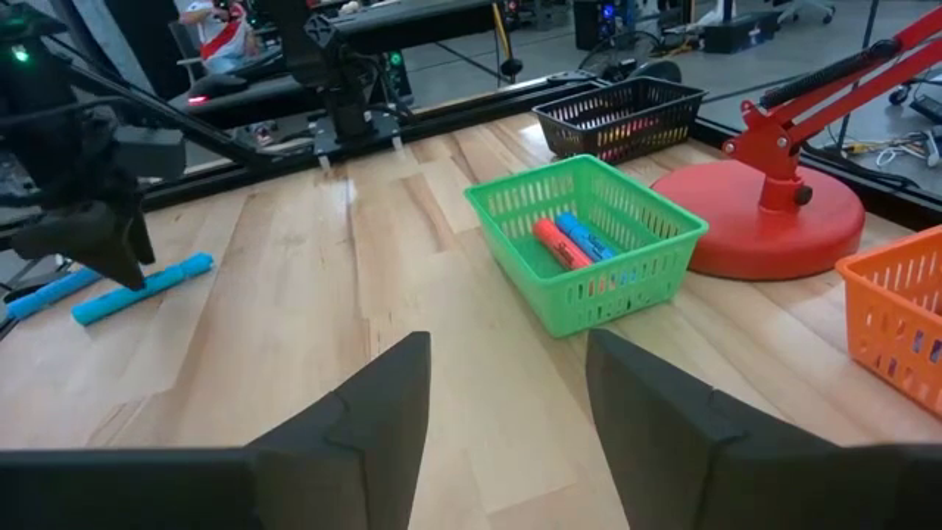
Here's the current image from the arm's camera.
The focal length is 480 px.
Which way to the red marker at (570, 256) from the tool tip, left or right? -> right
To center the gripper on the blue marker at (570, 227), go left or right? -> right
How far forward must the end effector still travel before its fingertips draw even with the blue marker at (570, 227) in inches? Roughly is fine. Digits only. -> 11
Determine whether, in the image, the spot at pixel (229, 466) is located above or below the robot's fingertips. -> below
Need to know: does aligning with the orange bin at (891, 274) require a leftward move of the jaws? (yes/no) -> no
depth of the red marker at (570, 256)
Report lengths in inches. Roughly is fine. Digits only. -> 14
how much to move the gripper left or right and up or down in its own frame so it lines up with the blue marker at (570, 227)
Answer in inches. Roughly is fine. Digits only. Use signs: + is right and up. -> [3, -2]
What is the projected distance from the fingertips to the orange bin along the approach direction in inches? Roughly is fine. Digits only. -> 5
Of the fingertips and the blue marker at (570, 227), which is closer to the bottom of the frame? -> the fingertips
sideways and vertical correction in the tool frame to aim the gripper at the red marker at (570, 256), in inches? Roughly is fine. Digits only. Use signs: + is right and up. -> [3, -2]
